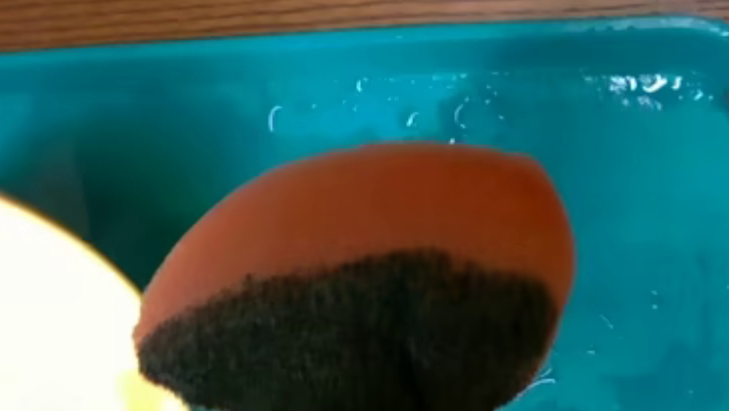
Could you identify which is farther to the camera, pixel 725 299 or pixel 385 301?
pixel 725 299

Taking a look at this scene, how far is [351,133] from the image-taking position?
9.75 inches

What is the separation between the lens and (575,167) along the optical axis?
0.225 metres

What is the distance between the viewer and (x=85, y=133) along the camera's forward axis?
0.928 feet

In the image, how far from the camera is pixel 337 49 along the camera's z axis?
0.777 ft

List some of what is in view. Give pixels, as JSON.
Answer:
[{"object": "orange sponge", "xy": [365, 259]}]

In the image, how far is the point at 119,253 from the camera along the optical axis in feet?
0.942

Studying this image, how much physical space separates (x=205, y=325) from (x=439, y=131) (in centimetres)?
17.5

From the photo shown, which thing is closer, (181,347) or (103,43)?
(181,347)

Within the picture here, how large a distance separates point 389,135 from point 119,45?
115 mm

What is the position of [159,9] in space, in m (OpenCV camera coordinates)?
(-0.082, -0.079, 0.267)

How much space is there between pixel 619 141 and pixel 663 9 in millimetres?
46

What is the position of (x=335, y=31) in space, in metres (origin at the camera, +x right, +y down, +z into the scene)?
(-0.011, -0.066, 0.247)

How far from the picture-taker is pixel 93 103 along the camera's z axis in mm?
279

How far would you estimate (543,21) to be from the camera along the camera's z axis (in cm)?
21.4

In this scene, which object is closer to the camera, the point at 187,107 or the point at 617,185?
the point at 617,185

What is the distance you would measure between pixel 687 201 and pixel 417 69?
105 mm

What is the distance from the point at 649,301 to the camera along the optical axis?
224 millimetres
